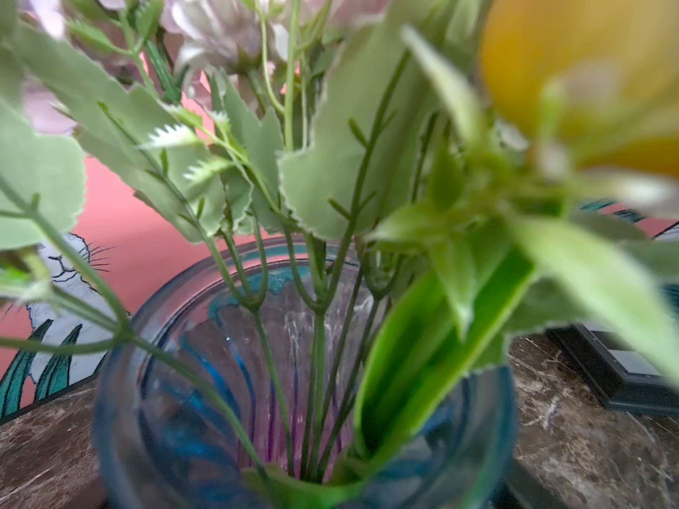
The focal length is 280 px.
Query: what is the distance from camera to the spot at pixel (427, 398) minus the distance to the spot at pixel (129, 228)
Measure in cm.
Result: -25.2 centimeters
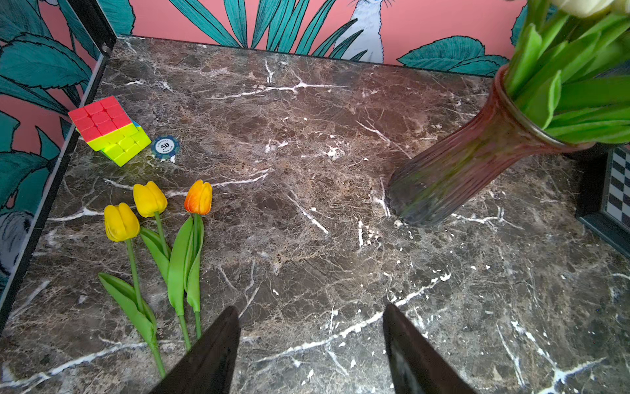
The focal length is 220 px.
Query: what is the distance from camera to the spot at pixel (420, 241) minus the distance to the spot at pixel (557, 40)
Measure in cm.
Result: 20.1 centimeters
